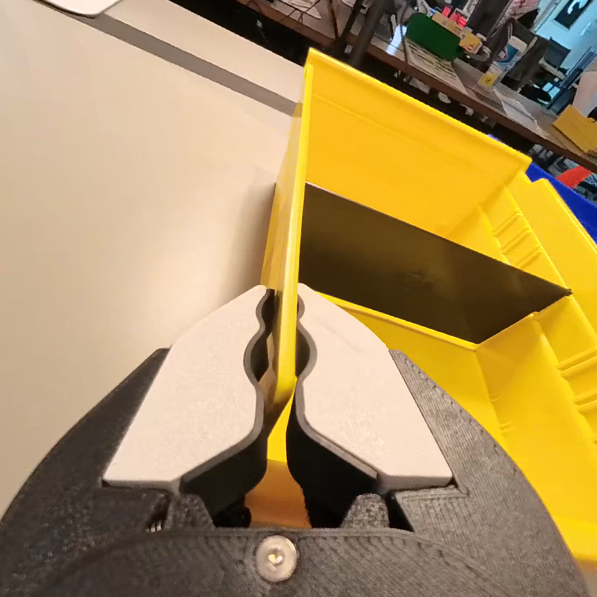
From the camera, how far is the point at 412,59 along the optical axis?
159.4 centimetres

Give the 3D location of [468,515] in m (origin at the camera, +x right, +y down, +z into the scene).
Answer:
(0.028, 0.036, 0.058)

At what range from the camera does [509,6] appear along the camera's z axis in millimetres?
2999

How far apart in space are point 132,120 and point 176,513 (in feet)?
1.085

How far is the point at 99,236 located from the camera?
215 mm

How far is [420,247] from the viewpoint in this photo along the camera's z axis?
8.84 inches

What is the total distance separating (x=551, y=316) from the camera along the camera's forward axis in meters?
0.247

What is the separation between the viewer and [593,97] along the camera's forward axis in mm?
1957

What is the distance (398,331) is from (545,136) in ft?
6.492

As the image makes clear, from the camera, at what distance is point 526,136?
1.717m

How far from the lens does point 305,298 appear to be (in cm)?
11.7

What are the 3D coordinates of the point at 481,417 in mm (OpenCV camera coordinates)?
(125, 83, 245)

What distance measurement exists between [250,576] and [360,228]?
19.2 centimetres

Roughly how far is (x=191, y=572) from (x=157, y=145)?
0.316 m

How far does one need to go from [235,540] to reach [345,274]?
200mm

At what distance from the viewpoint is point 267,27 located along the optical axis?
4.767 feet

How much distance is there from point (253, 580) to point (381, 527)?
0.022 m

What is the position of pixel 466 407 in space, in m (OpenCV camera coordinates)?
(0.115, 0.076, 0.246)
